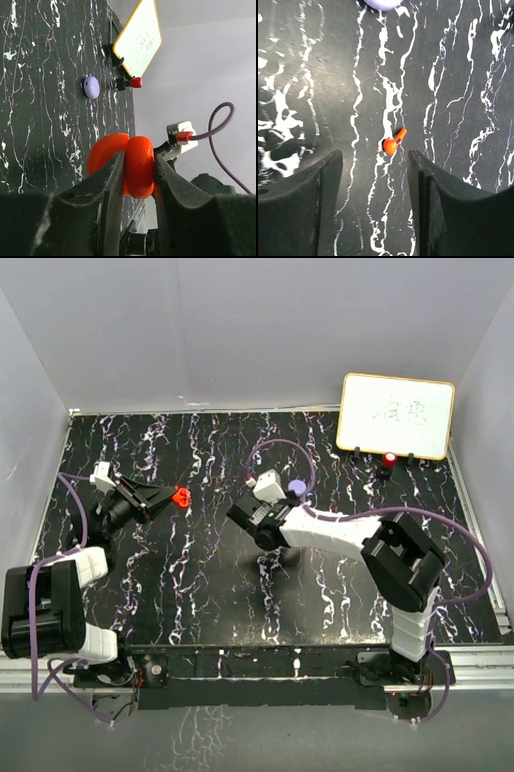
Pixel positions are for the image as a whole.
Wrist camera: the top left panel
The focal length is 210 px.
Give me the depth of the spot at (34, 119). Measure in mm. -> I'd estimate 296 mm.
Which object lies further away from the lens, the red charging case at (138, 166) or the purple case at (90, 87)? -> It would be the purple case.
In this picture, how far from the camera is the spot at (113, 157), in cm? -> 13 cm, roughly.
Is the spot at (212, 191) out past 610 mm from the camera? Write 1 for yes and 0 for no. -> 0
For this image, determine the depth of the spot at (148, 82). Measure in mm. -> 903 mm.
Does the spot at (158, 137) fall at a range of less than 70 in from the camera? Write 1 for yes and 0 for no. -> 1
